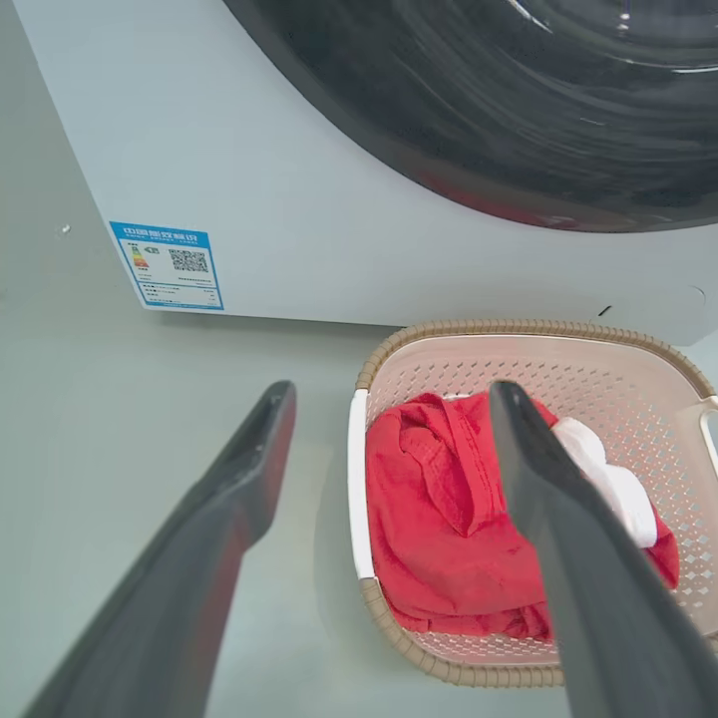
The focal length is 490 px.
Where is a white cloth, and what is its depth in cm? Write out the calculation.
Location: (616, 485)
Edge pixels: (565, 418), (657, 537)
Size in the image = sqrt((657 - 565)**2 + (537 - 418)**2) = 150 px
Physical size ~ 11.3 cm
Distance = focal length * physical size / size in the image = 490 * 11.3 / 150 = 36.9 cm
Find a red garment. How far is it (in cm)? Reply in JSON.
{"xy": [457, 564], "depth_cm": 35.0}
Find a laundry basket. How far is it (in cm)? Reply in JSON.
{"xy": [612, 380], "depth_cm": 42.1}
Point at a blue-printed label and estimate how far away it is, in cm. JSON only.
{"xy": [165, 252], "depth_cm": 38.0}
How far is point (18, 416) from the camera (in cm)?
40.5
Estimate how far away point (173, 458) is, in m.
0.42
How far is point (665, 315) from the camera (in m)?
0.49
